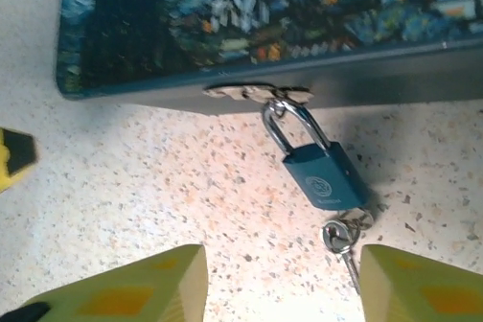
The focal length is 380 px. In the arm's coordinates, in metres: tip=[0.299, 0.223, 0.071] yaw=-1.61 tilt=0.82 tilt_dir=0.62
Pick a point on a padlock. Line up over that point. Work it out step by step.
Padlock: at (321, 168)
Spot straight below the gripper: (371, 233)
Offset right in the picture ≈ -0.006 m
Offset up in the picture ≈ 0.025 m
Picture right, in the arm's axes = (cos(yaw), sin(yaw)) = (cos(-1.61), sin(-1.61)) = (-0.039, -0.999)
Picture up, in the arm's axes = (-sin(yaw), cos(yaw)) = (0.999, -0.039)
Move = offset right · picture right + offset up · picture up = -0.006 · (-0.039, -0.999) + 0.025 · (0.999, -0.039) = (0.025, 0.005) m
Target = tip + move = (0.299, 0.223) + (0.025, 0.005) = (0.324, 0.228) m
Distance to move = √(0.025² + 0.005²) = 0.025 m
Lined up before the move (within 0.02 m)? 0.025 ≥ 0.02, so no
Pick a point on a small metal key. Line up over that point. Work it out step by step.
Small metal key: at (340, 234)
Spot straight below the gripper: (371, 233)
Offset right in the picture ≈ -0.013 m
Offset up in the picture ≈ -0.001 m
Picture right, in the arm's axes = (cos(yaw), sin(yaw)) = (cos(-1.61), sin(-1.61)) = (-0.039, -0.999)
Picture up, in the arm's axes = (-sin(yaw), cos(yaw)) = (0.999, -0.039)
Move = offset right · picture right + offset up · picture up = -0.013 · (-0.039, -0.999) + (-0.001) · (0.999, -0.039) = (0.000, 0.013) m
Target = tip + move = (0.299, 0.223) + (0.000, 0.013) = (0.299, 0.236) m
Distance to move = √(0.000² + 0.013²) = 0.013 m
Lined up before the move (within 0.02 m)? 0.013 < 0.02, so yes
